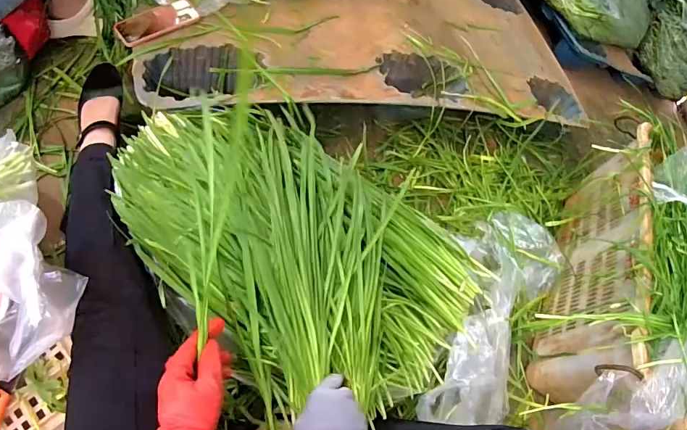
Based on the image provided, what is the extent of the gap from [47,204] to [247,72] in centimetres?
43.9

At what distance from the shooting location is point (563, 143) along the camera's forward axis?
4.026 feet

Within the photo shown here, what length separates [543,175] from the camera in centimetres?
110.1

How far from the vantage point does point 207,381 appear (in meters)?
0.401

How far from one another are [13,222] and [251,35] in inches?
25.69

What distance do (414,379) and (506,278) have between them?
0.308m

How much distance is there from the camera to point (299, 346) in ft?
1.807

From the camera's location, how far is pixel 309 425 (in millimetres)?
457

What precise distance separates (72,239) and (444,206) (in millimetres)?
727

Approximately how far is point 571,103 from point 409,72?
527 millimetres

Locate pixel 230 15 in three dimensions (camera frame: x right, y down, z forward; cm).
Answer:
(-21.3, -42.3, 83.8)

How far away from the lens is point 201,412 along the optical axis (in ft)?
1.229

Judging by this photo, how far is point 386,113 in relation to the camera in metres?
0.979

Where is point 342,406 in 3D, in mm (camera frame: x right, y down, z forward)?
(2, 216, 473)

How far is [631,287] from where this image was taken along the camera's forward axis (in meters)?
0.674

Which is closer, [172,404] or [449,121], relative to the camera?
[172,404]

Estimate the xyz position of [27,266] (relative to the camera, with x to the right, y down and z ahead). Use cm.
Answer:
(-25.9, 3.2, 29.8)

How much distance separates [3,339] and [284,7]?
83.4cm

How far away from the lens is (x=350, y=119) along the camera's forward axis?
3.270 feet
